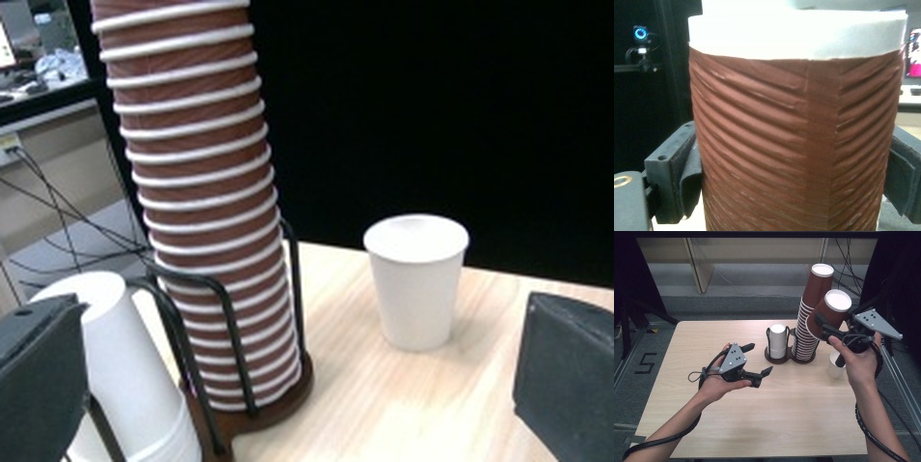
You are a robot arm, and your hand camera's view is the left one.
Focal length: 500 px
need width of the single white paper cup at [416, 279]
I need it in inches. Just the number.
2.4
How long does the single white paper cup at [416, 279] measure from end to end, in inches? Just the number.
4.2
